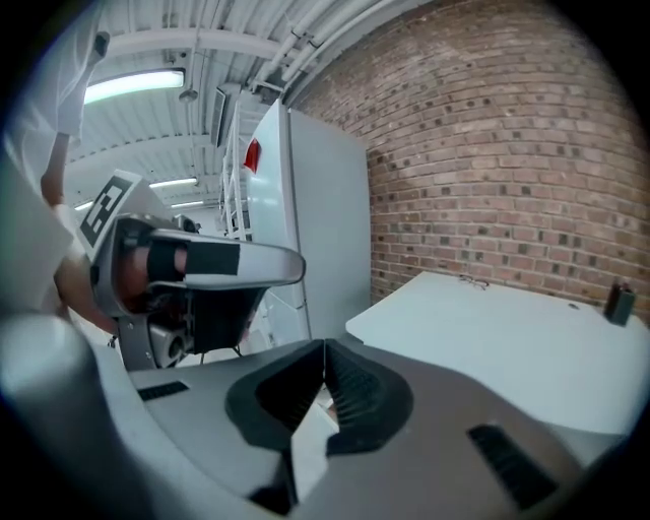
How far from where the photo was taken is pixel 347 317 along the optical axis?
846mm

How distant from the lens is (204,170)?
297.0 centimetres

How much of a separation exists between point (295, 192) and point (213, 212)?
6.094m

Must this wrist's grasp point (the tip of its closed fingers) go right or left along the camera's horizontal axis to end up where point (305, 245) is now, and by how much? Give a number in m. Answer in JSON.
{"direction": "left", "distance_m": 0.072}

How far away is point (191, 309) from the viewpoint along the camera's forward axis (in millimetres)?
97

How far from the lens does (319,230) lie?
633 millimetres

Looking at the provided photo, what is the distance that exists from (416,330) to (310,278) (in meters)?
0.432

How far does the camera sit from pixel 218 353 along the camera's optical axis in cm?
111.9

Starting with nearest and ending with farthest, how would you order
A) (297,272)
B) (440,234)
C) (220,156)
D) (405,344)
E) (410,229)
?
1. (297,272)
2. (405,344)
3. (440,234)
4. (410,229)
5. (220,156)

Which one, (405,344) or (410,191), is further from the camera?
(410,191)

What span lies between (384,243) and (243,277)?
91.7cm

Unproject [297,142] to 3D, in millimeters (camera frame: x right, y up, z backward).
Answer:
(-109, 454, -504)

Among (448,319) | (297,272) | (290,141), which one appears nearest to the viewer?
(297,272)

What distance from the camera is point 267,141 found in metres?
0.510

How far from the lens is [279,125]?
44.1 centimetres

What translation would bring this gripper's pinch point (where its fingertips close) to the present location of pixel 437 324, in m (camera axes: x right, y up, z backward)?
(0.317, -0.126, -0.245)

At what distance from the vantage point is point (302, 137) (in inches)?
20.17

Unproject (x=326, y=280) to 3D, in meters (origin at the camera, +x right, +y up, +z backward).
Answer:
(0.005, -0.096, -0.698)

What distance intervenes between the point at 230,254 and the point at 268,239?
63.8 centimetres

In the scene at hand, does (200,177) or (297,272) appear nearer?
(297,272)

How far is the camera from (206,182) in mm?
3539

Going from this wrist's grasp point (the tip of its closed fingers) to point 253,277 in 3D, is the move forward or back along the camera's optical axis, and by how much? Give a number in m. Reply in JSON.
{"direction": "back", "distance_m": 0.022}

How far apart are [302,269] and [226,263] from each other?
0.158 ft

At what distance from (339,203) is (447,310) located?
606mm

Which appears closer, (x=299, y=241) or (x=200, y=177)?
(x=299, y=241)

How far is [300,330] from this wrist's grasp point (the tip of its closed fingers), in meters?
0.610

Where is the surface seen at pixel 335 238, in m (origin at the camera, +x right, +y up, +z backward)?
(0.047, 0.101, -0.701)
